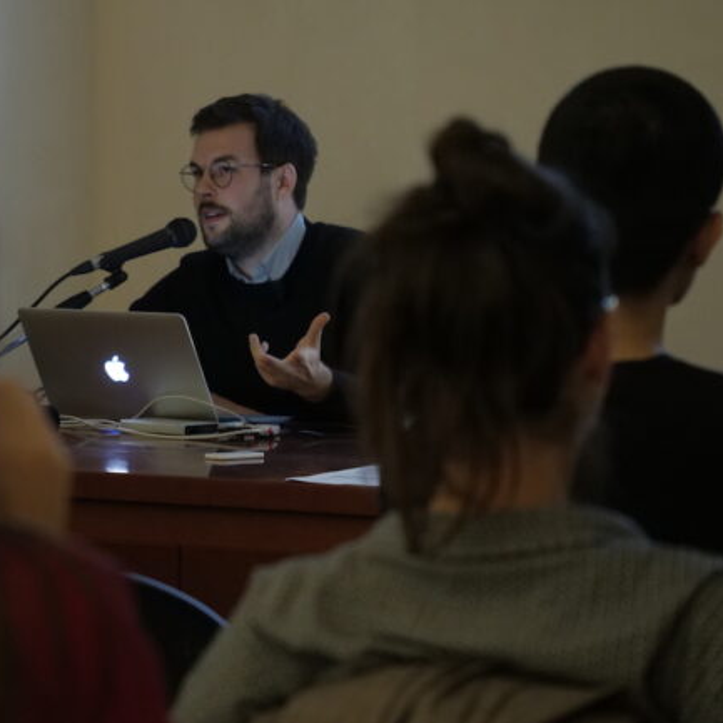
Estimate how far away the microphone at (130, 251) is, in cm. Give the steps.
Edge pixels: (73, 275), (191, 220)
Real span across the line of sight: about 23.6 cm
Span in the image = sqrt((191 - 73)^2 + (275 - 220)^2) = 130 px
Focal length: about 3350 px
Depth = focal length * real span / span in the image = 3350 * 23.6 / 130 = 608.2 cm
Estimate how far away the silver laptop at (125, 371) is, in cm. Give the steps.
Edge pixels: (20, 312), (231, 416)
Real span across the line of sight: about 43.2 cm
Span in the image = sqrt((231 - 20)^2 + (416 - 312)^2) = 235 px
Depth = focal length * real span / span in the image = 3350 * 43.2 / 235 = 615.8 cm
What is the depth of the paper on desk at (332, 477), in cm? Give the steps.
Edge pixels: (289, 478), (379, 477)
Real span across the line of sight: about 12.7 cm
Span in the image = sqrt((379 - 289)^2 + (478 - 477)^2) = 90 px
Depth = focal length * real span / span in the image = 3350 * 12.7 / 90 = 472.7 cm
